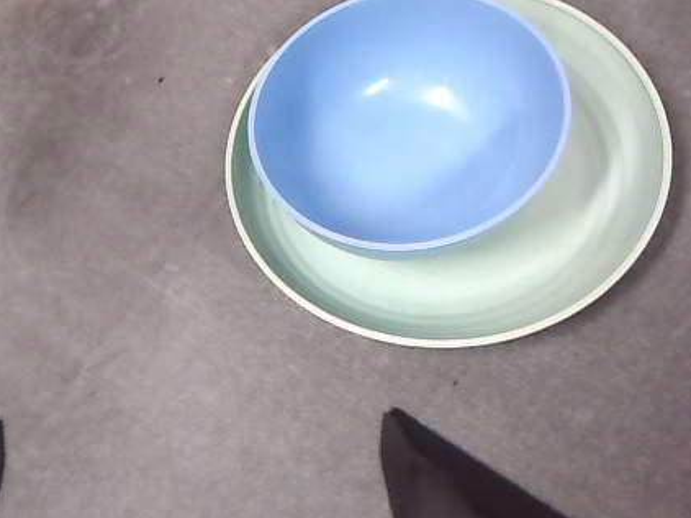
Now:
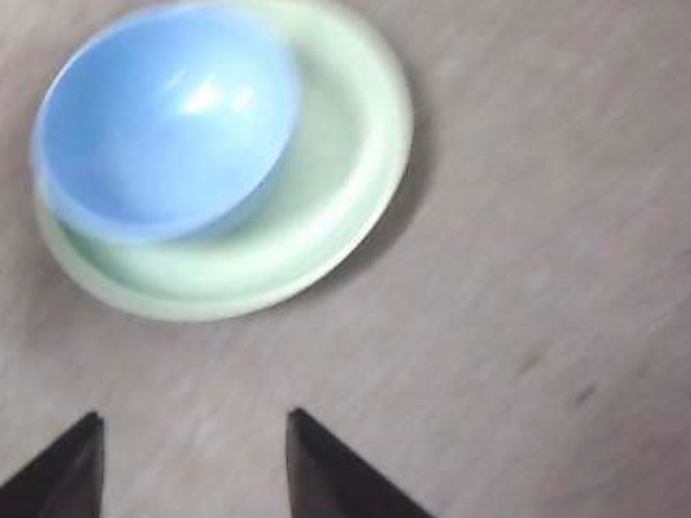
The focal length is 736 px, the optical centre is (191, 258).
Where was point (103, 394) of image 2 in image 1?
[82, 263]
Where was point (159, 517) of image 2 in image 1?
[131, 368]
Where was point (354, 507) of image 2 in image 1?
on the gripper
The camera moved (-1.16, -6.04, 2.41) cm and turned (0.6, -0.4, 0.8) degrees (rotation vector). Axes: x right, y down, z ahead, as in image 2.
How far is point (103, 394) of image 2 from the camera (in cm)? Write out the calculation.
Same point in image 1: (82, 263)
Lens distortion: small
Corrected for the turn = (82, 263) rotated by (-0.6, 0.4, -0.8) degrees = (87, 272)
Disparity in y = 272 - 394 = -122 px
Pixels from centre = 272 - 258 = 14 px
Depth = (focal length × move down - pixels from centre × move ahead) / disparity = (736 × (-6.04) - 14 × 2.41) / (-122) = (-4445.44 - 33.74) / (-122) = -4479.18 / (-122) = 36.7 cm
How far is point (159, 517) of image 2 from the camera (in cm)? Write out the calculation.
Same point in image 1: (131, 368)
Lens distortion: small
Corrected for the turn = (131, 368) rotated by (-0.6, 0.4, -0.8) degrees = (138, 377)
Disparity in y = 377 - 517 = -140 px
Pixels from centre = 377 - 258 = 119 px
Depth = (focal length × move down - pixels from centre × move ahead) / disparity = (736 × (-6.04) - 119 × 2.41) / (-140) = (-4445.44 - 286.79) / (-140) = -4732.23 / (-140) = 33.8 cm
